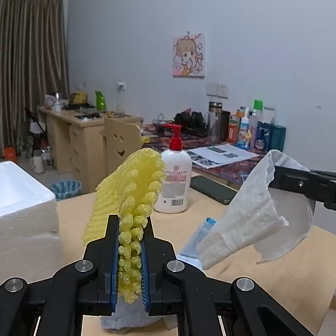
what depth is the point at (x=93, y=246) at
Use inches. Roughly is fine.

4 in

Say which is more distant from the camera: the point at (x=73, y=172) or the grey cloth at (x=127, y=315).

The point at (x=73, y=172)

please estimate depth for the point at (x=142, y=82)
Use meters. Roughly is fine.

1.82 m

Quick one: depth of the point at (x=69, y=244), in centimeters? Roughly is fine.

36 cm

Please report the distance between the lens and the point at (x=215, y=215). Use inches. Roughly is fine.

20 in

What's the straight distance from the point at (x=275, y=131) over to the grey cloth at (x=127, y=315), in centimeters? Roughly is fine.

108 cm

